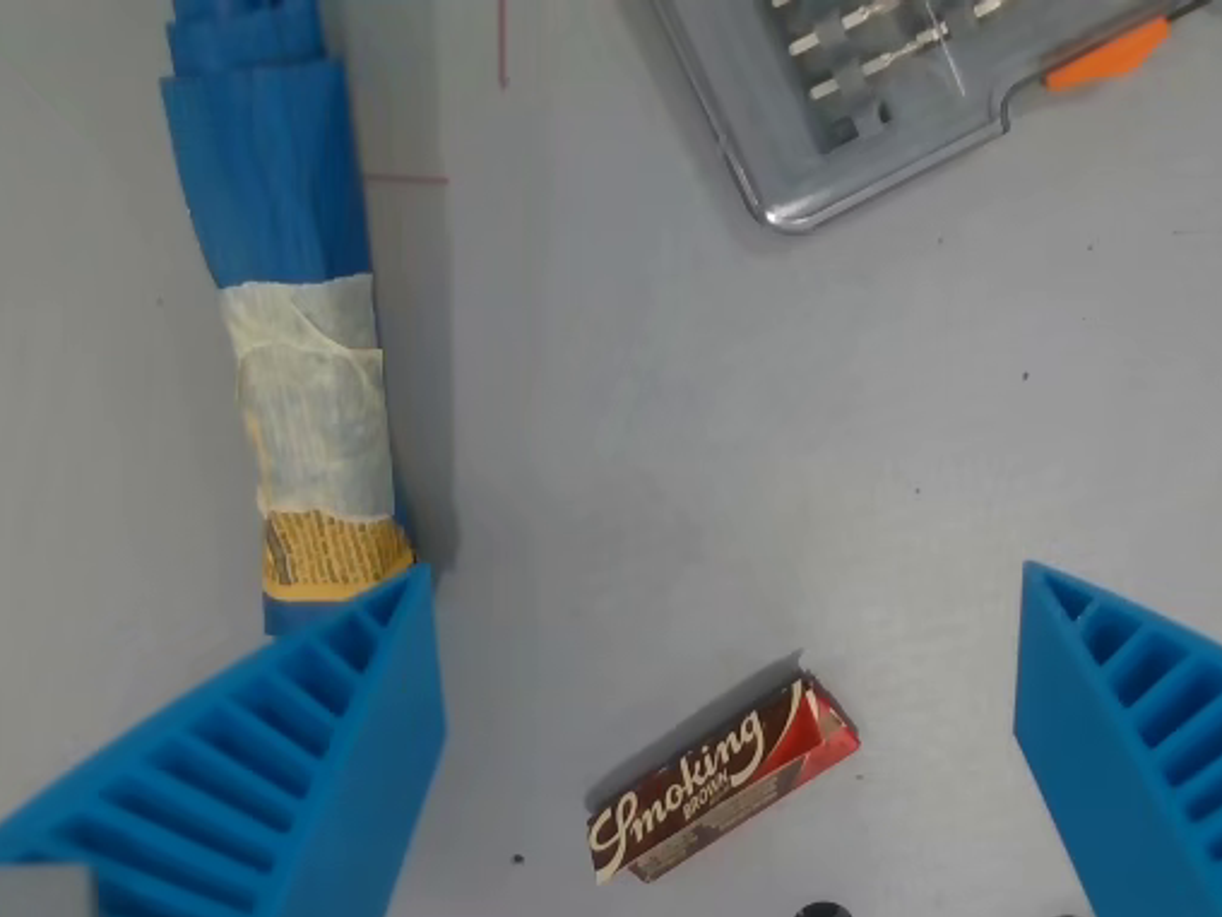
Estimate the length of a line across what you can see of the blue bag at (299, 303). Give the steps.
Physical span ~ 3.3 cm
Endpoints: (223, 318), (375, 289)
Apparent span = sqrt((375 - 223)**2 + (318 - 289)**2) = 155 px
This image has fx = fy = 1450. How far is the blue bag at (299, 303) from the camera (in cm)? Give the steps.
Depth = focal length * physical span / apparent span = 1450 * 3.3 / 155 = 30.9 cm
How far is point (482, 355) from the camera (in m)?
0.348
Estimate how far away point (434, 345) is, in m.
0.347
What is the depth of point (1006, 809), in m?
0.405
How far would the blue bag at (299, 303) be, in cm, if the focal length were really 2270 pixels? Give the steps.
Depth = focal length * physical span / apparent span = 2270 * 3.3 / 155 = 48.3 cm
